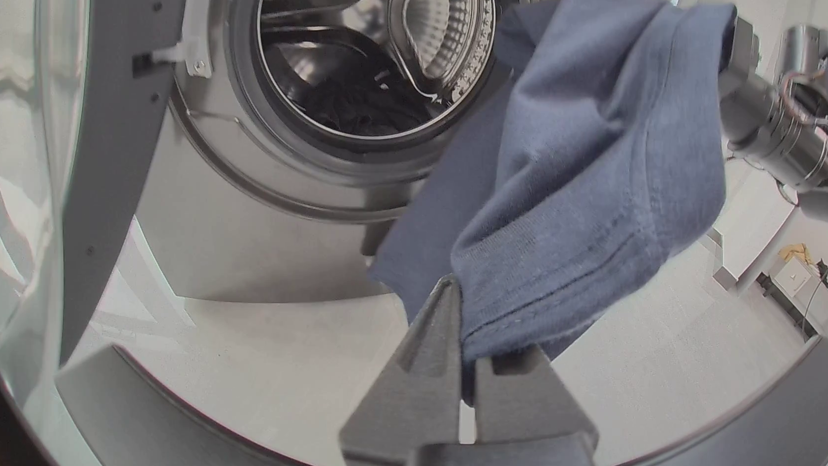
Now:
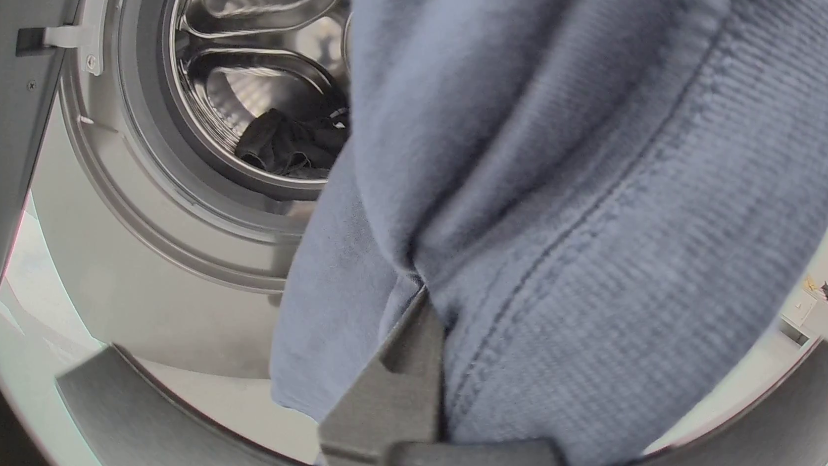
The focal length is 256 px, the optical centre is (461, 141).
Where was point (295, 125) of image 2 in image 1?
[349, 90]
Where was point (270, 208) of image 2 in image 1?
[357, 159]
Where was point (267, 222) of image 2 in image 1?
[358, 170]
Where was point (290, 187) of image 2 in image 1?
[365, 143]
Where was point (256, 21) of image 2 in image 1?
[304, 1]
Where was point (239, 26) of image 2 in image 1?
[290, 7]
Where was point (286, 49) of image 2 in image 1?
[334, 25]
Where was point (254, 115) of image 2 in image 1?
[310, 83]
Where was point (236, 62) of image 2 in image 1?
[291, 39]
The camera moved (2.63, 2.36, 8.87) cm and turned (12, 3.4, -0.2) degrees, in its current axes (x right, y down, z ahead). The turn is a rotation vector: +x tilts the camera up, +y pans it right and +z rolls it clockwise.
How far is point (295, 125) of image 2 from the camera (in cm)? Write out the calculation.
In image 1: (349, 90)
Lens distortion: too large to triangulate
Depth ≈ 36.8 cm
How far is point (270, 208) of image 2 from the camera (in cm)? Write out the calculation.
In image 1: (357, 159)
Lens distortion: too large to triangulate
Depth ≈ 19.3 cm
